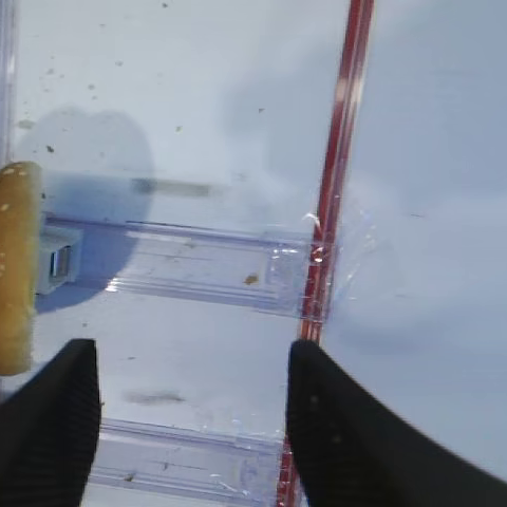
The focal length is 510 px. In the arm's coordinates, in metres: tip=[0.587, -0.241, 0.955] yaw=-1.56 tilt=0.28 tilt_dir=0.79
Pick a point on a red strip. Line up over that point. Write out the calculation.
Red strip: at (354, 53)
Going straight down, the gripper lands at: (246, 253)
Offset right in the image ≈ 0.045 m
Offset up in the image ≈ 0.094 m
Image right, in the arm's axes = (cos(yaw), sin(yaw)) = (cos(-1.56), sin(-1.56)) = (0.011, -1.000)
Image up, in the arm's axes = (-sin(yaw), cos(yaw)) = (1.000, 0.011)
Move = offset right * image right + offset up * image up = 0.045 * (0.011, -1.000) + 0.094 * (1.000, 0.011) = (0.094, -0.044) m
Target = tip + move = (0.587, -0.241) + (0.094, -0.044) = (0.681, -0.285) m
Length of the move = sqrt(0.094^2 + (-0.044)^2) = 0.104 m
Lined up to begin with (within 0.02 m)? 0.104 >= 0.02, so no
